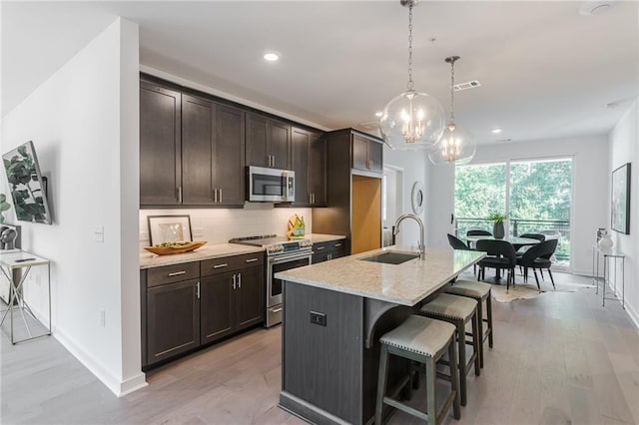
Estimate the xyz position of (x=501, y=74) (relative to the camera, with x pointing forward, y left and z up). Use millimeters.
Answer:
(3266, -1801, 1367)

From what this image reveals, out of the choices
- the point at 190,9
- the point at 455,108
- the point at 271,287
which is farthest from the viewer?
the point at 455,108

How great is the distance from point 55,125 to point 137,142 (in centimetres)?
156

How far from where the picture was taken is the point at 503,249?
503 centimetres

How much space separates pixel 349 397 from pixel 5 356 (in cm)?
315

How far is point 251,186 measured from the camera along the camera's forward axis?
149 inches

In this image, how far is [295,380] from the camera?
2.18 metres

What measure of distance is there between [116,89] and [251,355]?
242 centimetres

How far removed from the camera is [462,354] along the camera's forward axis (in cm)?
228

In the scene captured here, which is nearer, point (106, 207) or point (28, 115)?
point (106, 207)

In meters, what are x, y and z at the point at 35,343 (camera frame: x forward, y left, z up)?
(3.21, 2.76, -1.27)

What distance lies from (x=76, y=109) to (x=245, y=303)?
2343 mm

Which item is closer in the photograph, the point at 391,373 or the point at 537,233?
the point at 391,373

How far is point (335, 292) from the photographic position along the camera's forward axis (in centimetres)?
198

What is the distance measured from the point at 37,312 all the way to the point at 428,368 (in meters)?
4.38

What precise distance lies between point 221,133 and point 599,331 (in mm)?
4608

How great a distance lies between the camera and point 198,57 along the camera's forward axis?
9.52ft

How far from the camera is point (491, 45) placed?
2.67m

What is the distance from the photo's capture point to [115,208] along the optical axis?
2367 mm

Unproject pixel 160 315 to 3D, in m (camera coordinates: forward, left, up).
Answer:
(2.70, 1.30, -0.85)

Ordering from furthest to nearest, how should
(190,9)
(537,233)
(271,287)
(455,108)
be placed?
(537,233), (455,108), (271,287), (190,9)

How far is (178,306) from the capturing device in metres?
2.83

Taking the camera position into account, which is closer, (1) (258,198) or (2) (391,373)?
(2) (391,373)
